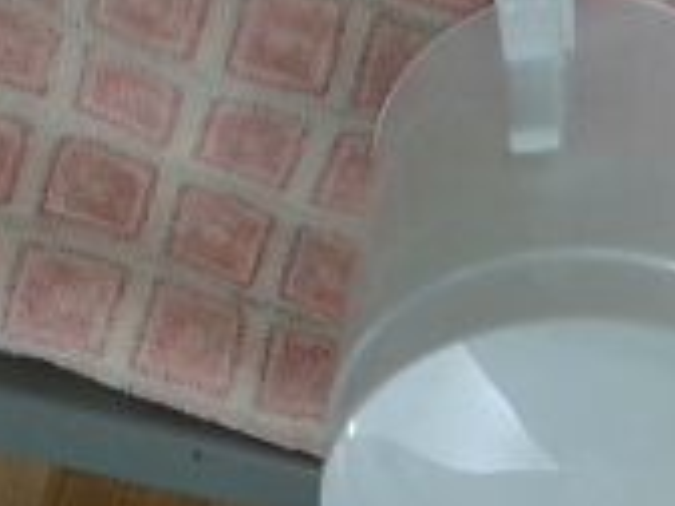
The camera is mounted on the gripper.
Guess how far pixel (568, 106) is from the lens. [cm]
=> 16.3
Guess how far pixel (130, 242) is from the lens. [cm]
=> 22.2
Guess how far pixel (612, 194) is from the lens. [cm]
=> 14.8
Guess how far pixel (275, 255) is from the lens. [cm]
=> 22.9
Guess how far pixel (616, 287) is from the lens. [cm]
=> 13.6
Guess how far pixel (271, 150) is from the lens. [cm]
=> 21.8
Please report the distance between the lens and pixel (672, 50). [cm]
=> 18.5
